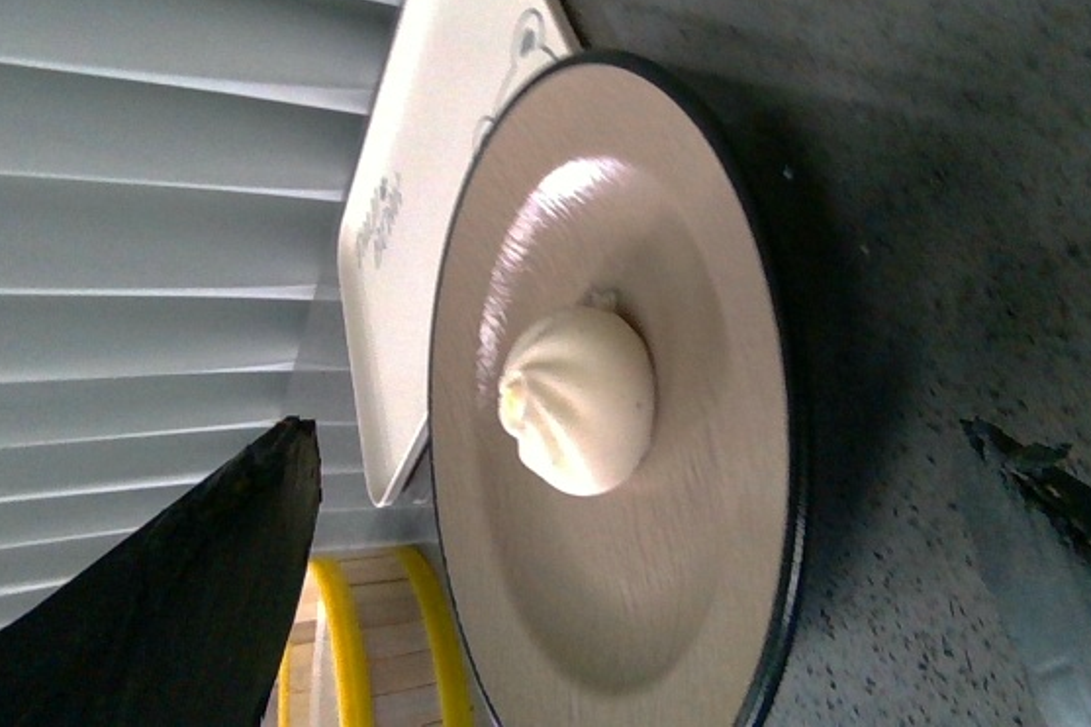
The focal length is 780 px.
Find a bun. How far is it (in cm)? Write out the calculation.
Pixel: (580, 392)
Edges: (576, 306), (576, 496)
Apparent size = 496 − 306 = 190 px
True size ≈ 5.8 cm
Depth = focal length × true size ÷ apparent size = 780 × 5.8 ÷ 190 = 23.8 cm
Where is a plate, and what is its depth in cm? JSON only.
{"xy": [682, 610], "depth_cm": 21.3}
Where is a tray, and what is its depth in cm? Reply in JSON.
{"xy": [435, 120], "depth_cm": 50.4}
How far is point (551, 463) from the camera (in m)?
0.232
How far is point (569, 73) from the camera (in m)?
0.245
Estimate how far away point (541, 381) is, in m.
0.231
